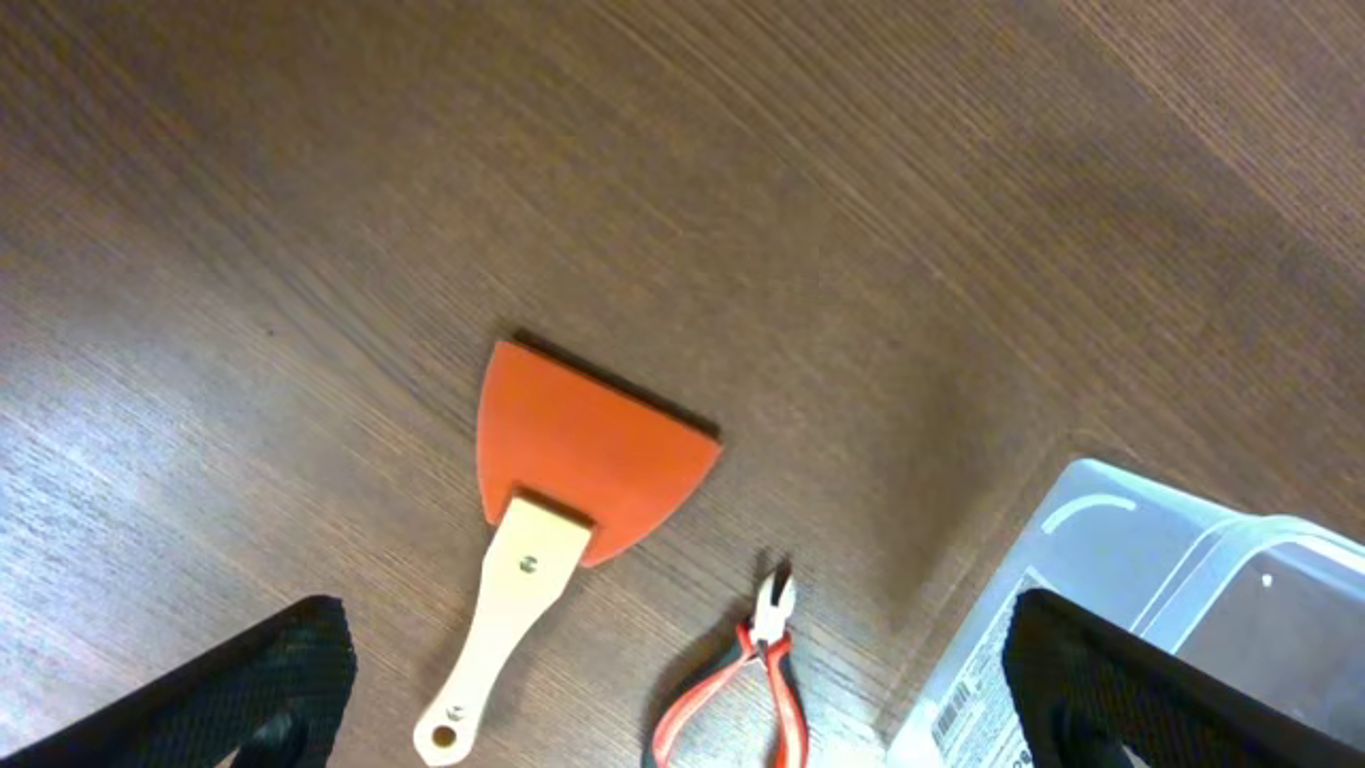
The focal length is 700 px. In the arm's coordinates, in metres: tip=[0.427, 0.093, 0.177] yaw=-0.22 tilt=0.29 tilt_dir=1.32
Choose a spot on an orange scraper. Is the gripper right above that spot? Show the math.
Orange scraper: at (593, 461)
Going straight down, the gripper lands at: (679, 392)
Error right in the image ≈ -0.034 m
Error up in the image ≈ -0.027 m
Image right, in the arm's axes = (cos(yaw), sin(yaw)) = (cos(-0.22), sin(-0.22)) = (0.976, -0.218)
Image up, in the arm's axes = (-sin(yaw), cos(yaw)) = (0.218, 0.976)
Move = error right × image right + error up × image up = -0.034 × (0.976, -0.218) + (-0.027) × (0.218, 0.976) = (-0.039, -0.019) m
New position = tip + move = (0.427, 0.093) + (-0.039, -0.019) = (0.388, 0.074) m
Distance to move = √((-0.039)² + (-0.019)²) = 0.043 m
Lined up (within 0.02 m)? 0.043 ≥ 0.02, so no
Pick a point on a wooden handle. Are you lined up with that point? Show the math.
Wooden handle: at (538, 545)
Going straight down, the gripper lands at: (679, 392)
Error right in the image ≈ -0.055 m
Error up in the image ≈ -0.060 m
Image right, in the arm's axes = (cos(yaw), sin(yaw)) = (cos(-0.22), sin(-0.22)) = (0.976, -0.218)
Image up, in the arm's axes = (-sin(yaw), cos(yaw)) = (0.218, 0.976)
Move = error right × image right + error up × image up = -0.055 × (0.976, -0.218) + (-0.060) × (0.218, 0.976) = (-0.067, -0.047) m
New position = tip + move = (0.427, 0.093) + (-0.067, -0.047) = (0.360, 0.046) m
Distance to move = √((-0.067)² + (-0.047)²) = 0.082 m
Lined up (within 0.02 m)? 0.082 ≥ 0.02, so no
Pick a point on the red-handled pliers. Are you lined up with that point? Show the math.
Red-handled pliers: at (760, 636)
Going straight down, the gripper lands at: (679, 392)
Error right in the image ≈ 0.035 m
Error up in the image ≈ -0.103 m
Image right, in the arm's axes = (cos(yaw), sin(yaw)) = (cos(-0.22), sin(-0.22)) = (0.976, -0.218)
Image up, in the arm's axes = (-sin(yaw), cos(yaw)) = (0.218, 0.976)
Move = error right × image right + error up × image up = 0.035 × (0.976, -0.218) + (-0.103) × (0.218, 0.976) = (0.012, -0.108) m
New position = tip + move = (0.427, 0.093) + (0.012, -0.108) = (0.439, -0.015) m
Distance to move = √(0.012² + (-0.108)²) = 0.109 m
Lined up (within 0.02 m)? 0.109 ≥ 0.02, so no
